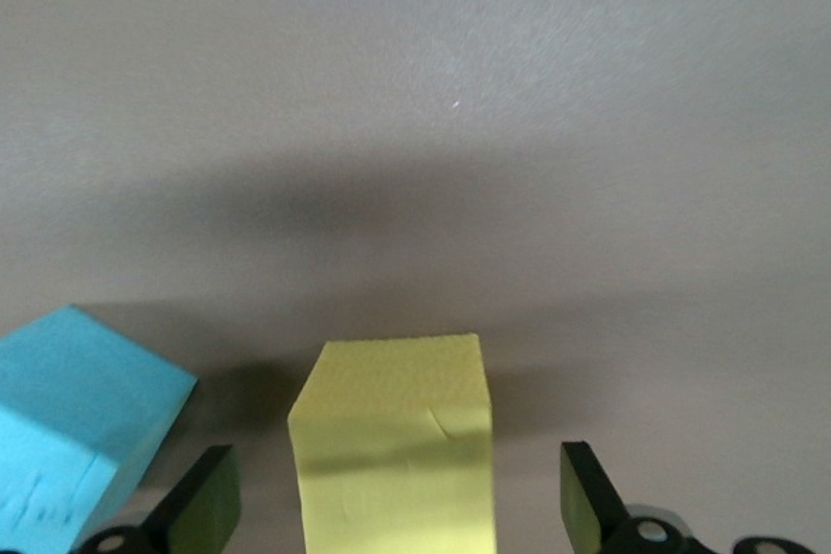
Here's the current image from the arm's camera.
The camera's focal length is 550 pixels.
(1) In which direction and by how much should the end effector translate sideways to align with the yellow block @ <391, 425> in centimetres?
Solution: 0.2 cm to the left
(2) In which direction and by how much should the end effector translate sideways to align with the blue block @ <79, 404>?
a) 10.7 cm to the right
b) 10.7 cm to the left
Solution: b)
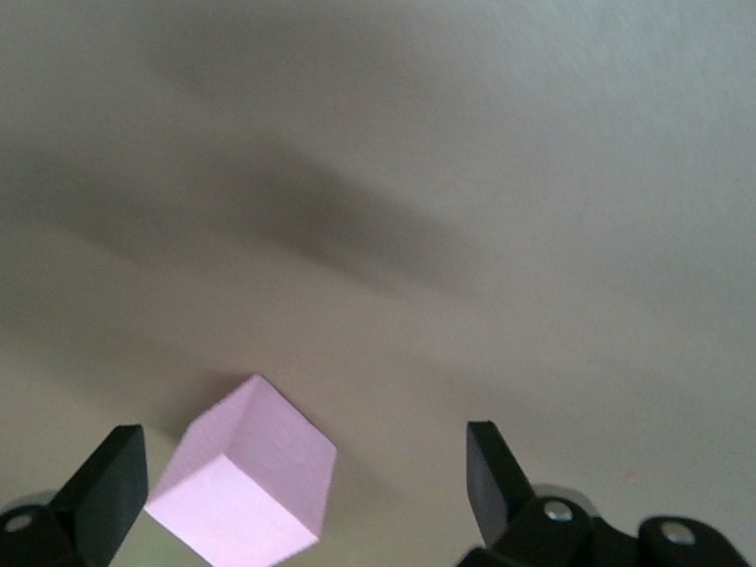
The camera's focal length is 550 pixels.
(3) In which direction and by how much should the end effector translate sideways to align with the pink block?
a) 3.5 cm to the right
b) 3.5 cm to the left
Solution: b)
